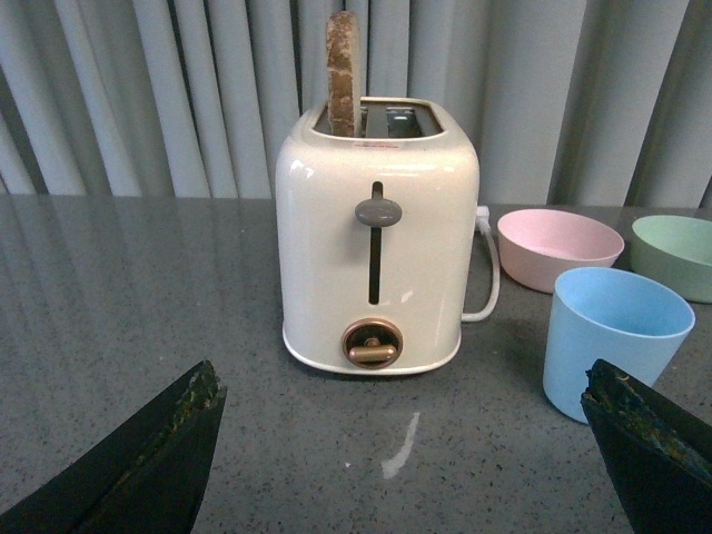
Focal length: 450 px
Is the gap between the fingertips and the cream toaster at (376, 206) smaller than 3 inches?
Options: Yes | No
No
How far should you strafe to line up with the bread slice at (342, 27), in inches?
Left by 0.7 inches.
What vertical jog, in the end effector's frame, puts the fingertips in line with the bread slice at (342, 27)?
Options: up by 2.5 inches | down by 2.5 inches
up by 2.5 inches
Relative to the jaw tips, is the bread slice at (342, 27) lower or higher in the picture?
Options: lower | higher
higher
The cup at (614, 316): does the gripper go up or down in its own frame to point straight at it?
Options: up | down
down
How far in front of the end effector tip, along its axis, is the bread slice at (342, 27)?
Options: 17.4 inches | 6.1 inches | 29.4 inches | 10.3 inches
10.3 inches
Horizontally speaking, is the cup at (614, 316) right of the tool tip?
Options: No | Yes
Yes
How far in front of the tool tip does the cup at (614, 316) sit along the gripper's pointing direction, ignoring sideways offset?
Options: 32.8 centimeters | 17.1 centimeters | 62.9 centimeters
17.1 centimeters
